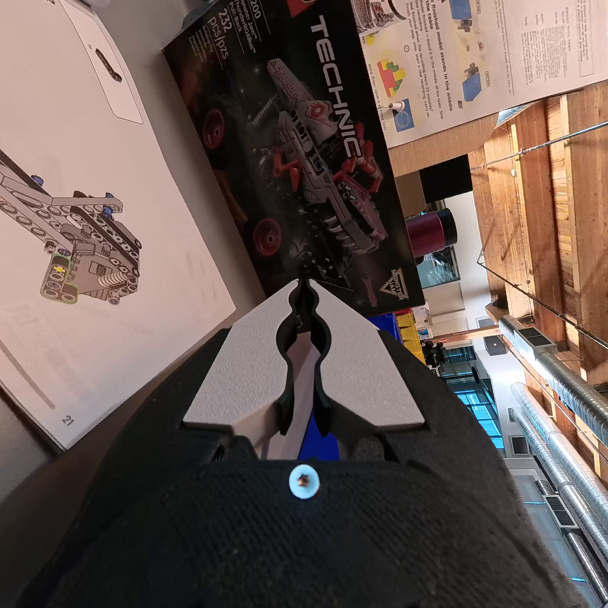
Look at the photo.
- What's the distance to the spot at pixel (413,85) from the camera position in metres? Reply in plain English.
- In camera coordinates, the spot at pixel (413,85) has a depth of 0.296 metres.
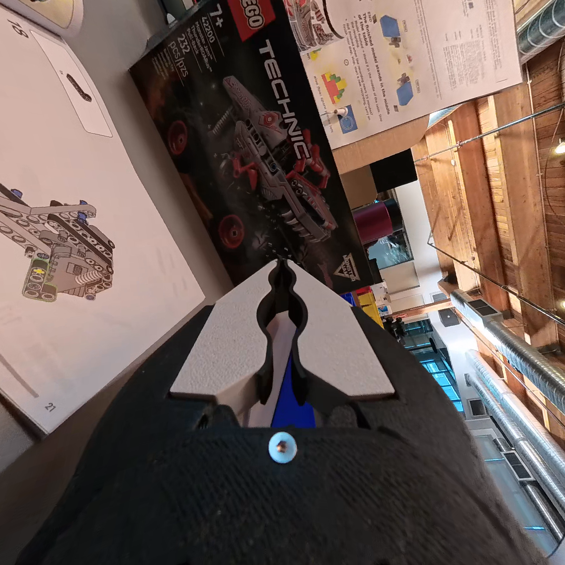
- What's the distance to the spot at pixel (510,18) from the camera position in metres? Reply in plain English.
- In camera coordinates, the spot at pixel (510,18) has a depth of 0.378 metres.
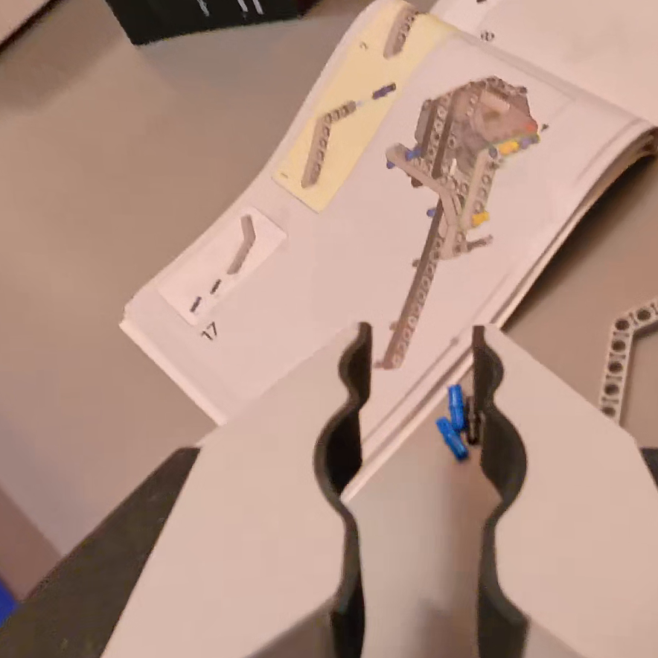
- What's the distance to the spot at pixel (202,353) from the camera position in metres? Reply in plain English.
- In camera coordinates, the spot at pixel (202,353) has a depth of 0.246 metres.
